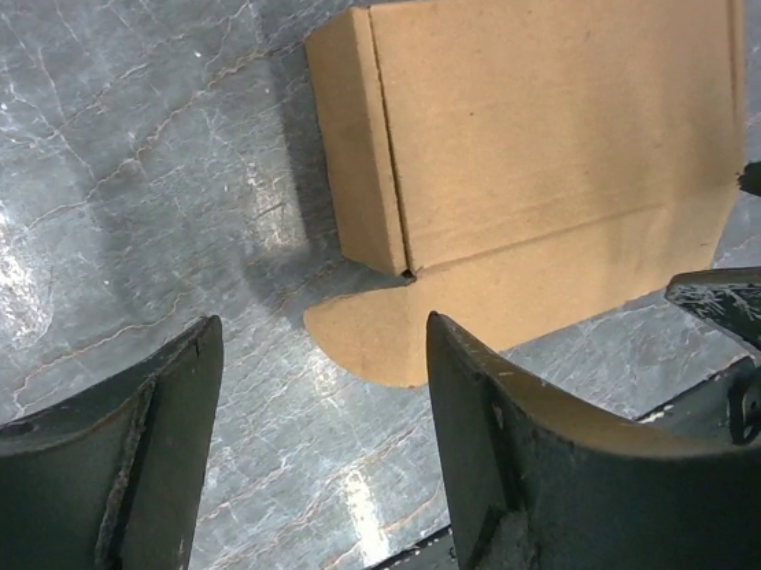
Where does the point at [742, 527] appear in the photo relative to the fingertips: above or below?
below
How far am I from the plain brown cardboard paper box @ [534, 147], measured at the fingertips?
approximately 113 millimeters
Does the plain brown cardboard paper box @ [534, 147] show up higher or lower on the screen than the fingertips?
higher
